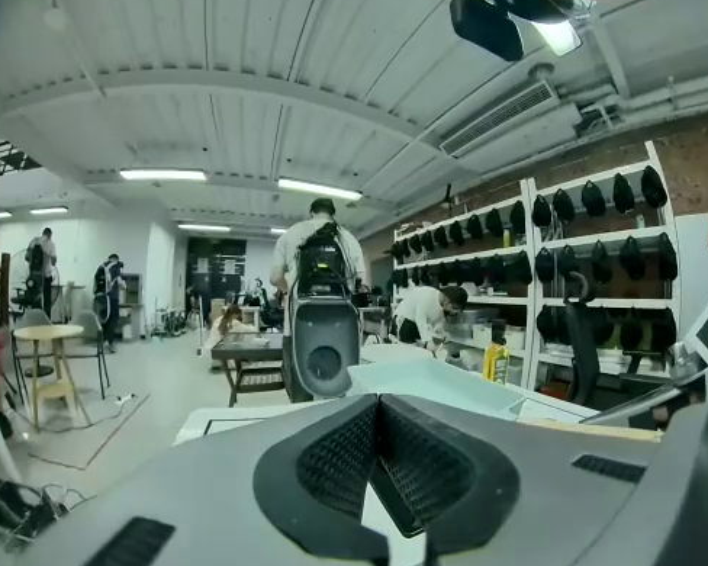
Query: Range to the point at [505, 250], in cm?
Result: Close to 167.5 cm.
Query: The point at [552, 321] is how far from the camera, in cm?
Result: The camera is 127.0 cm from the point at [552, 321].
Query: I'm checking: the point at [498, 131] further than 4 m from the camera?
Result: no
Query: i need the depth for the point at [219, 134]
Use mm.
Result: Roughly 2352 mm.
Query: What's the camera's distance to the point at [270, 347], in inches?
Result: The depth is 62.6 in.
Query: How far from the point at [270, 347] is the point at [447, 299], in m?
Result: It comes to 1.573 m.
